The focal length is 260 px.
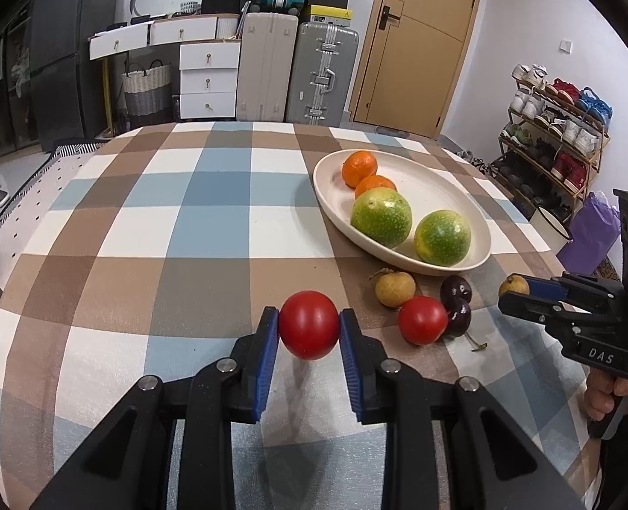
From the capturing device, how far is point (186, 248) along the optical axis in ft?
0.600

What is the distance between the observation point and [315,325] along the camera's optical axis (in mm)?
109

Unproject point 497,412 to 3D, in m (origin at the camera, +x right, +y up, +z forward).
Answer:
(0.053, -0.045, 0.051)

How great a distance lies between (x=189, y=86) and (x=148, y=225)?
4.732 feet

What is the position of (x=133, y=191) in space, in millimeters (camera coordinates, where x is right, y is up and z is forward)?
(-187, 65, 220)

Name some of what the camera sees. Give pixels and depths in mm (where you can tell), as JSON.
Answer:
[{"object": "table stand white drawers", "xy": [208, 79], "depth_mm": 1144}, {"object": "wooden door", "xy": [418, 48], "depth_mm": 1496}, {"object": "shoe rack", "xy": [559, 124]}]

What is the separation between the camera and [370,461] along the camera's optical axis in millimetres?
105

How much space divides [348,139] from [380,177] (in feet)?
0.664

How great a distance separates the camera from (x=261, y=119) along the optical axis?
4.575 feet

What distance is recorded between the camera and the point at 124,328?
0.128 m

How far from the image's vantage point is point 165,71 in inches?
42.29

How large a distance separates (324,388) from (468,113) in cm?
247.6

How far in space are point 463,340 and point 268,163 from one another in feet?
0.888

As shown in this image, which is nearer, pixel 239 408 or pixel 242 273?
pixel 239 408

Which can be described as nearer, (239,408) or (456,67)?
(239,408)

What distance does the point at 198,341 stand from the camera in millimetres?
137

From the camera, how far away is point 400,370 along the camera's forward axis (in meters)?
0.077

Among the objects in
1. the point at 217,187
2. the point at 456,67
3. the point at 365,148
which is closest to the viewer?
the point at 217,187
